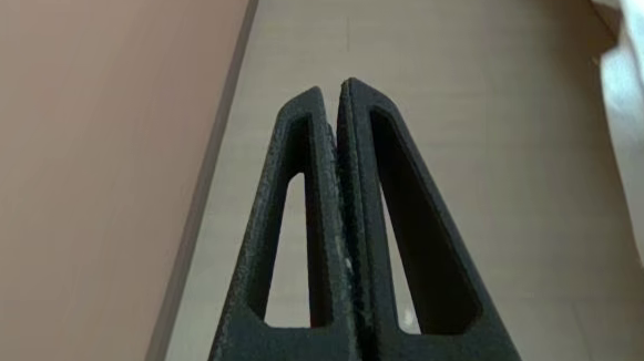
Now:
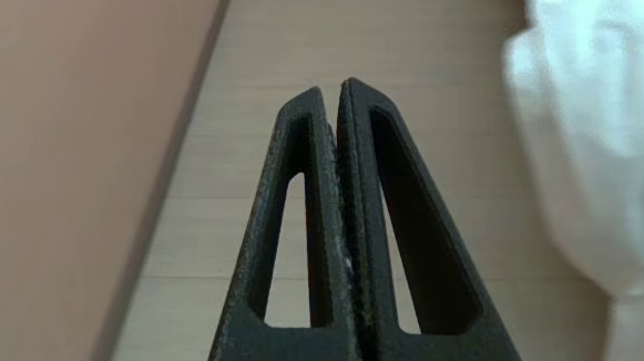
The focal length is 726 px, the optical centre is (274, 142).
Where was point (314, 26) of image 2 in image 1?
[346, 32]
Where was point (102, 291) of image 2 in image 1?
[149, 313]
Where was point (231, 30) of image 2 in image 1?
[261, 36]
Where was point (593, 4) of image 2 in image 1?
out of view
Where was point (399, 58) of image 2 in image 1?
[436, 65]
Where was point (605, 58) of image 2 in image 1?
out of view
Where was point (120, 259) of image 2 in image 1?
[165, 278]
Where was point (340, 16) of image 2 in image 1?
[373, 21]
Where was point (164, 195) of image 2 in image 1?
[204, 209]
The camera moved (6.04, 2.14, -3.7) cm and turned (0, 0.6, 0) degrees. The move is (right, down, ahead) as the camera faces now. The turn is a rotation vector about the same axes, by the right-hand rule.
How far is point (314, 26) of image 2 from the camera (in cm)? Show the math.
Match in image 1: (346, 32)
Lens distortion: small
With the camera's turn undone = (346, 32) rotated by (0, -0.6, 0) degrees = (338, 32)
Disparity in x = 338 - 314 = 24 px
Pixels from centre = 338 - 274 = 64 px
Depth = (focal length * move right - pixels from centre * move ahead) / disparity = (726 * 6.04 - 64 * (-3.7)) / 24 = (4385.04 - (-236.8)) / 24 = 4621.84 / 24 = 192.6 cm
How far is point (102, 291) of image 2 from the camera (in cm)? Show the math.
Match in image 1: (149, 313)
Lens distortion: small
With the camera's turn undone = (149, 313) rotated by (0, -0.6, 0) degrees = (141, 313)
Disparity in x = 141 - 102 = 39 px
Pixels from centre = 141 - 274 = -133 px
Depth = (focal length * move right - pixels from centre * move ahead) / disparity = (726 * 6.04 - (-133) * (-3.7)) / 39 = (4385.04 - 492.1) / 39 = 3892.94 / 39 = 99.8 cm
